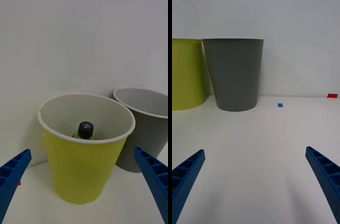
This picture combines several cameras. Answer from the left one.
What's your best estimate of how long the green bin at x=82, y=171 is? Roughly is fine. Tell me briefly.

Roughly 254 millimetres at its longest.

How far is the green bin at x=82, y=171 from me, looking through this camera? Roughly is fine. Answer in a sentence.

I'd say 268 millimetres.

